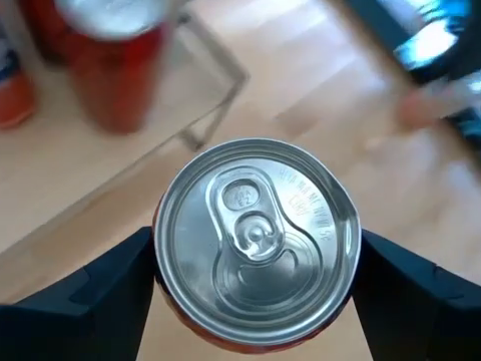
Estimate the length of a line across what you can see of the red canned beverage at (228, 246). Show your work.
Actual span ≈ 5.6 cm
Edges: (155, 246), (360, 246)
Span in pixels = 360 − 155 = 205 px
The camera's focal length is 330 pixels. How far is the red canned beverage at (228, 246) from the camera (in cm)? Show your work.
Distance = focal length × actual span / span in pixels = 330 × 5.6 / 205 = 9.0 cm
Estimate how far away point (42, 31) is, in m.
0.24
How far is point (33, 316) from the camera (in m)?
0.04
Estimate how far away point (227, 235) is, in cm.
9.1
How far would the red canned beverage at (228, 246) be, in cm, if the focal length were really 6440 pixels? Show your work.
Distance = focal length × actual span / span in pixels = 6440 × 5.6 / 205 = 175.9 cm
